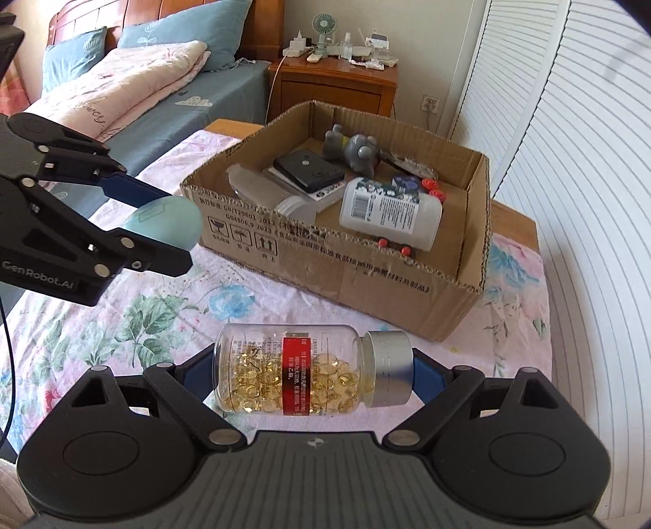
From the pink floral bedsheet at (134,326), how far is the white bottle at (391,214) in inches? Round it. roughly 9 inches
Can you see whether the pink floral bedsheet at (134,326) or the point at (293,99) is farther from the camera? The point at (293,99), it's more distant.
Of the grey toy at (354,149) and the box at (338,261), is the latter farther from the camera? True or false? false
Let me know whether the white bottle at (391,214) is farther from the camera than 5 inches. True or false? true
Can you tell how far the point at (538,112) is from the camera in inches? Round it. Approximately 18 inches.
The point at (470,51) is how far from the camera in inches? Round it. The depth is 36 inches.
